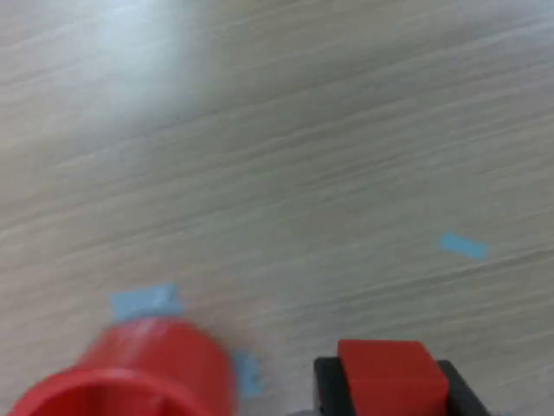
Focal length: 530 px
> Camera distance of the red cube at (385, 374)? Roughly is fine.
roughly 14 cm
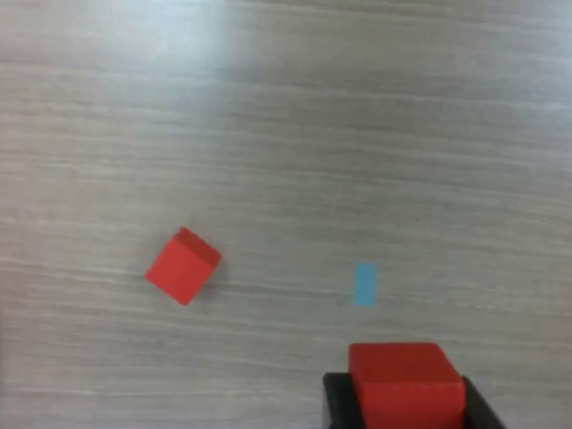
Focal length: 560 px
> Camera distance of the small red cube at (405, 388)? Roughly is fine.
roughly 14 cm
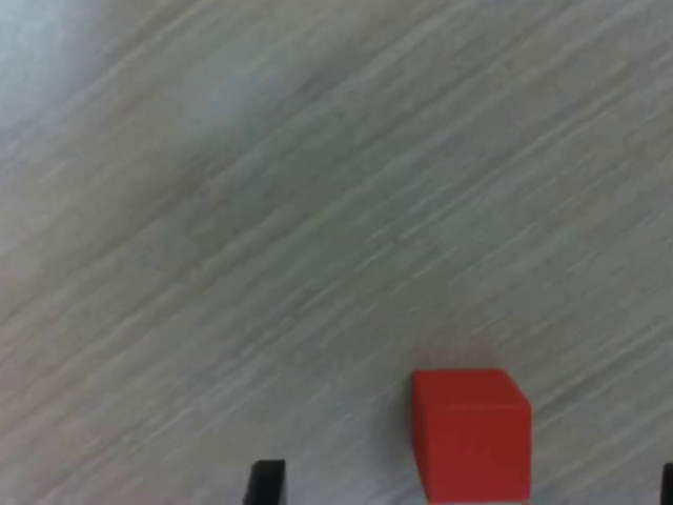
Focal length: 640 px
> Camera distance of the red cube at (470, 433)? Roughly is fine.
roughly 16 cm
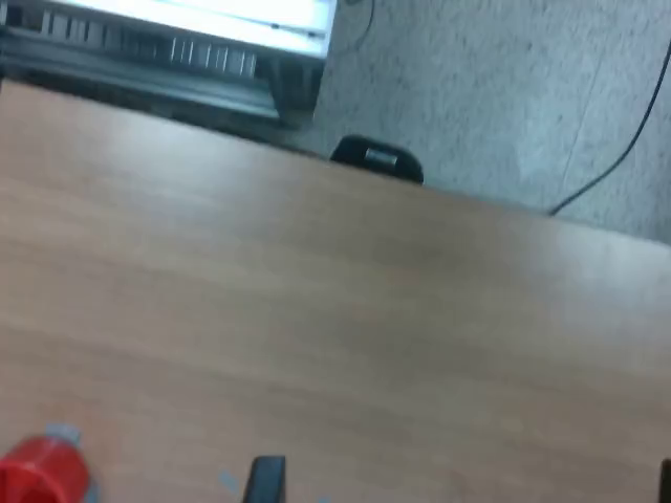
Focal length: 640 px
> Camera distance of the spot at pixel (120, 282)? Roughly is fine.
roughly 59 cm
